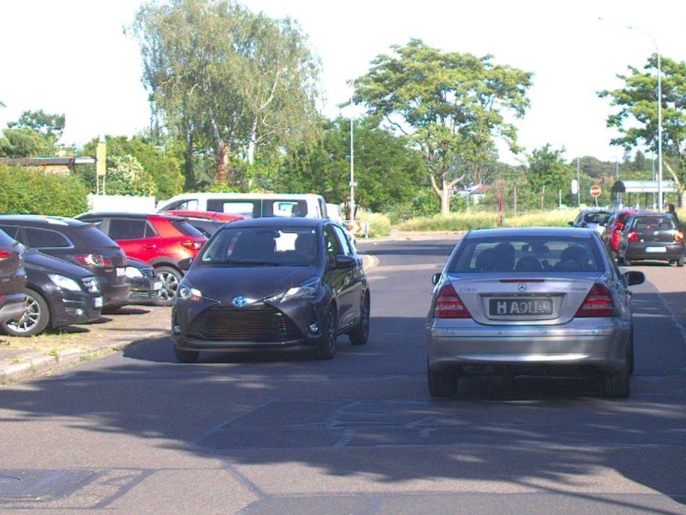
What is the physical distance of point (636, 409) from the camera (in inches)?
691

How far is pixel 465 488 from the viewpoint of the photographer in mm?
12353

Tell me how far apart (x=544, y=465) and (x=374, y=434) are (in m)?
2.46

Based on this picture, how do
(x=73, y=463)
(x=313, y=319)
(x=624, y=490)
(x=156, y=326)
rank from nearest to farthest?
(x=624, y=490), (x=73, y=463), (x=313, y=319), (x=156, y=326)

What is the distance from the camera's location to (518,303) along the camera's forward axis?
17345mm

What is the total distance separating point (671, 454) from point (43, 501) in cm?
420

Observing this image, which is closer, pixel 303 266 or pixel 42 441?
pixel 42 441

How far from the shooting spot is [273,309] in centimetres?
2337

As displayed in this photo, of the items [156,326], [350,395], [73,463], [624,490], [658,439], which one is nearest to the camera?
[624,490]

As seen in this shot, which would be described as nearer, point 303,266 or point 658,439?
point 658,439

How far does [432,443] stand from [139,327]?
1542 centimetres

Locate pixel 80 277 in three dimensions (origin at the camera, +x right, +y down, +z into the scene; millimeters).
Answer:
(-3361, 252, 28508)

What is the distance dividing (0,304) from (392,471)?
42.6 feet

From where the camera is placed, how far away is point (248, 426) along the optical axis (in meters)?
16.3

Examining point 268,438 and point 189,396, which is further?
point 189,396

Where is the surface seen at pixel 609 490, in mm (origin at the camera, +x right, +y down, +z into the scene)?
(1448, 1260, 12109)

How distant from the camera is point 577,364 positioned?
57.2ft

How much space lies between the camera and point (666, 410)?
17.5 m

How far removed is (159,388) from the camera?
20041 mm

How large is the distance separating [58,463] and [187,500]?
200cm

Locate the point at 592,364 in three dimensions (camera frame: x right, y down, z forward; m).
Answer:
(1.96, 0.83, 17.46)

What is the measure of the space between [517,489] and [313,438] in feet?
11.2

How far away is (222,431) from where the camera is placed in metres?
16.0
